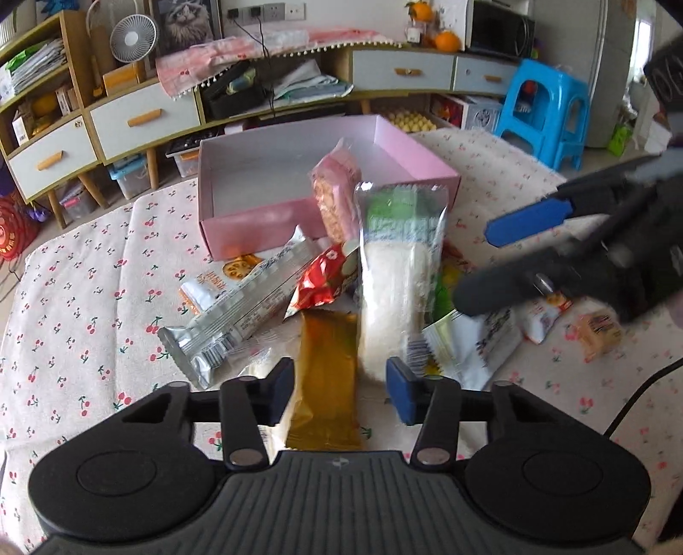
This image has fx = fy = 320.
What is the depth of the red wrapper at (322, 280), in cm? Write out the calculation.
Actual size: about 2.5 cm
Opposite edges: (308, 266), (338, 296)
Size in the image = sqrt((338 - 308)^2 + (296 - 266)^2) = 42 px
Depth = focal length * actual size / size in the image = 320 * 2.5 / 42 = 19.0 cm
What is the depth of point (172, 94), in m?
0.748
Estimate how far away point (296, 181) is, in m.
0.354
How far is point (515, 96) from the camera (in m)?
1.043
